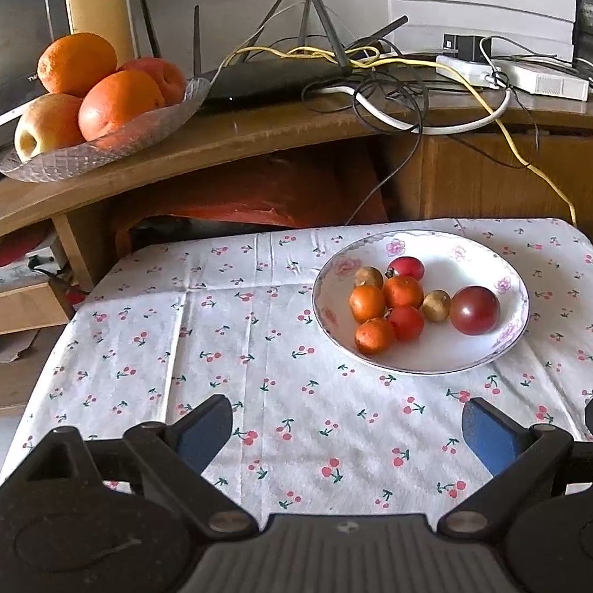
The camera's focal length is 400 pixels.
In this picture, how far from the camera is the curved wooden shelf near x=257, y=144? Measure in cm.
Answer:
34.1
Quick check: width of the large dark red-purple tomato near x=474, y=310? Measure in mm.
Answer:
41
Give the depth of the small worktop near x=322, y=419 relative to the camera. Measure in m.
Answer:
0.279
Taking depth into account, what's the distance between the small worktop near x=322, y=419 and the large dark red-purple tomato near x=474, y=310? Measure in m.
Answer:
0.141
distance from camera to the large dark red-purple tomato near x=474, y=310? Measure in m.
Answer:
0.301
